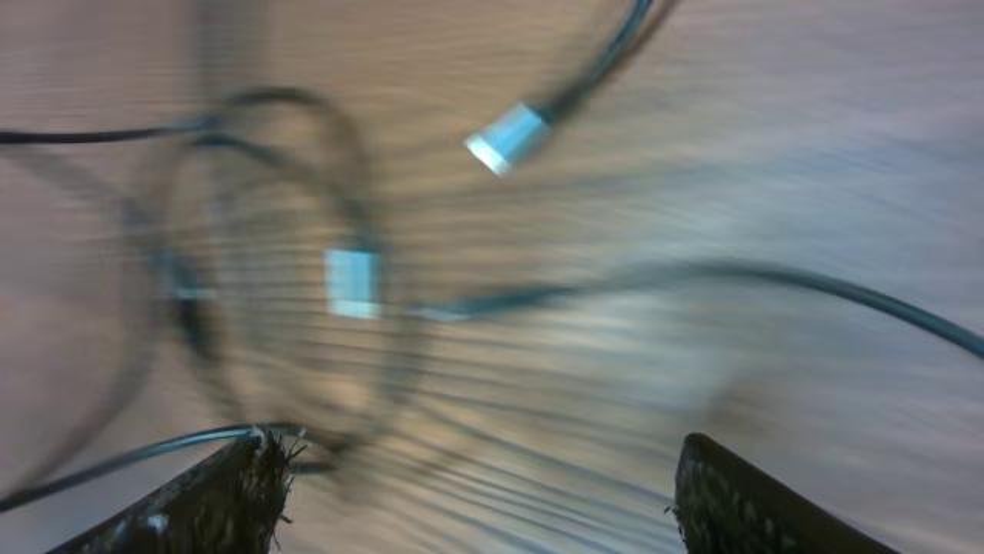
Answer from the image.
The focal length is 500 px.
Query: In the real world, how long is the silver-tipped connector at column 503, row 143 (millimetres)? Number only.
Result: 27
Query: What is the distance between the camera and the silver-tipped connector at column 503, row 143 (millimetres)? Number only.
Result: 187
